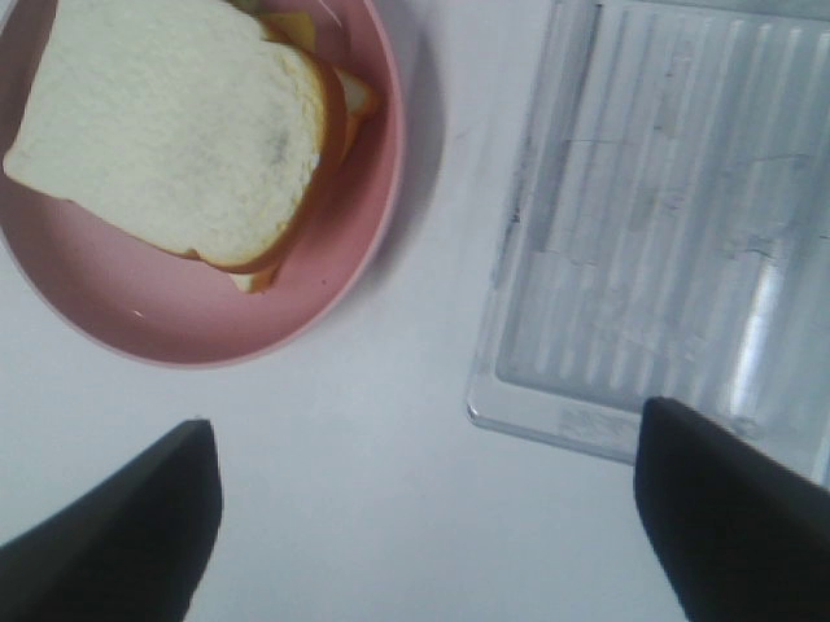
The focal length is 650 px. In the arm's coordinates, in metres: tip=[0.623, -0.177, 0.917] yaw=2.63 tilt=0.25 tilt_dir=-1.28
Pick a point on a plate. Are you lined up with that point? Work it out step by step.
Plate: at (160, 307)
Where the gripper would land: (478, 282)
Gap right in the image: about -0.156 m
Gap up in the image: about -0.019 m
Image right, in the arm's axes = (cos(yaw), sin(yaw)) = (cos(2.63), sin(2.63)) = (-0.872, 0.490)
Image up, in the arm's axes = (-sin(yaw), cos(yaw)) = (-0.490, -0.872)
Move = gap right * image right + gap up * image up = -0.156 * (-0.872, 0.490) + (-0.019) * (-0.490, -0.872) = (0.145, -0.060) m
New position = tip + move = (0.623, -0.177) + (0.145, -0.060) = (0.768, -0.237) m
Distance to move = sqrt(0.145^2 + (-0.060)^2) = 0.157 m
Lined up (within 0.02 m)? 0.157 >= 0.02, so no
